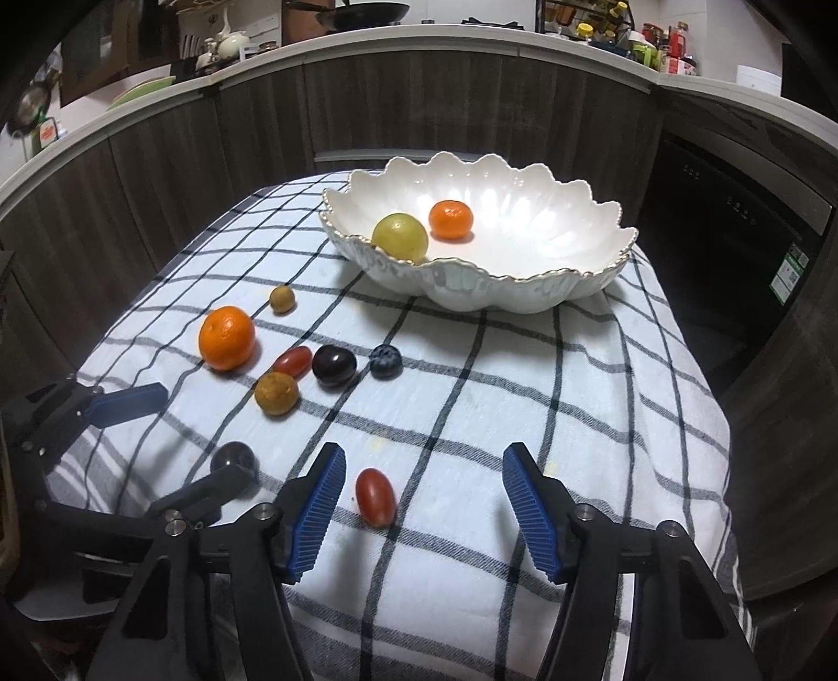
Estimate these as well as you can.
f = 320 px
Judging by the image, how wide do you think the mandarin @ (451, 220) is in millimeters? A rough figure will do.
The mandarin @ (451, 220) measures 44 millimeters across.

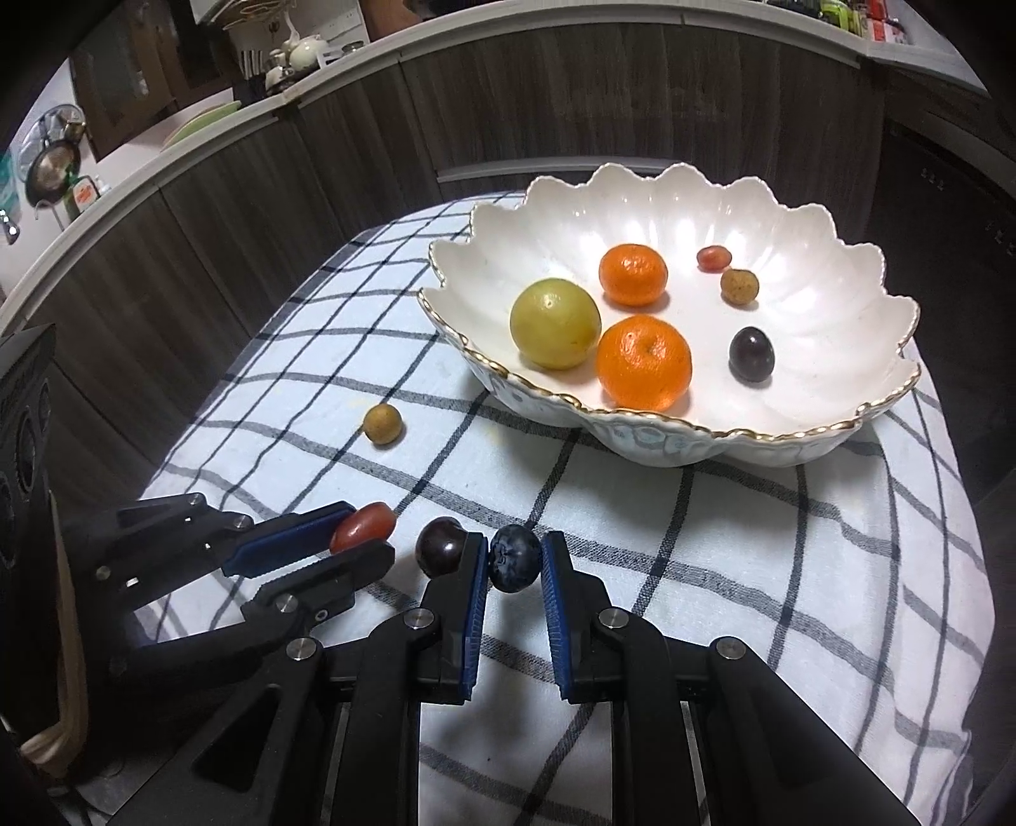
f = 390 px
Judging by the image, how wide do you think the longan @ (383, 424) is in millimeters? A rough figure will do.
The longan @ (383, 424) measures 24 millimeters across.

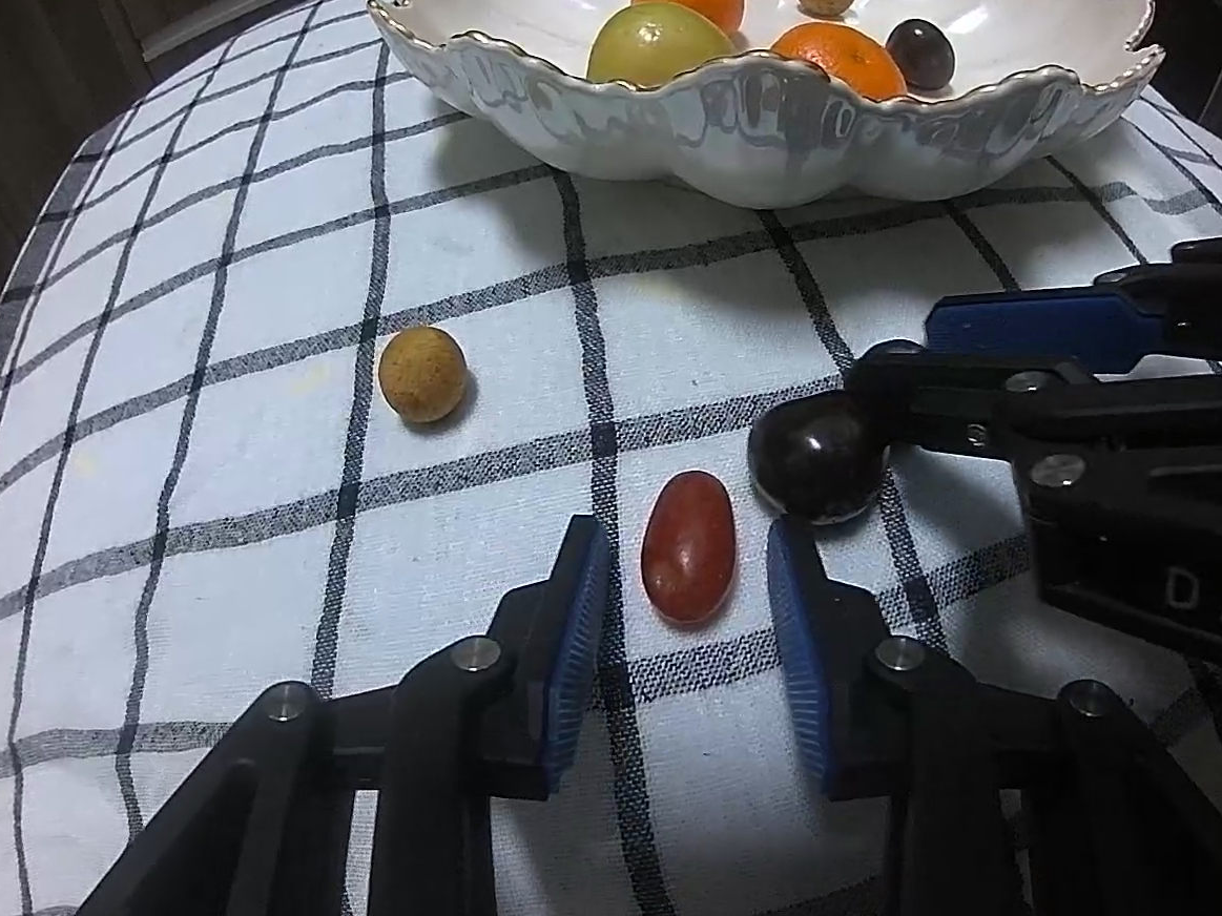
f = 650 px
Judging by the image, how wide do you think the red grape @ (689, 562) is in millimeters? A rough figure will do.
The red grape @ (689, 562) measures 18 millimeters across.

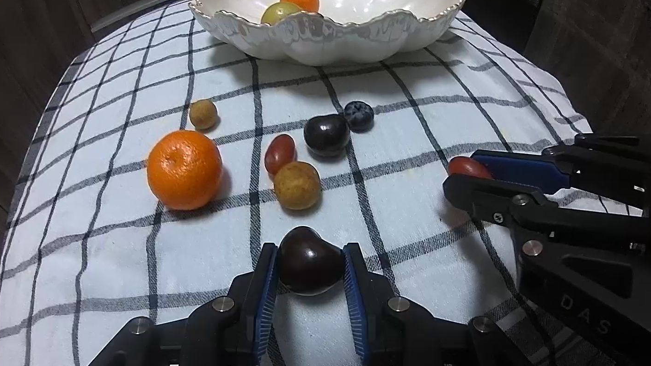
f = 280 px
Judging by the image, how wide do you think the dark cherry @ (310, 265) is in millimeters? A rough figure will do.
The dark cherry @ (310, 265) measures 27 millimeters across.

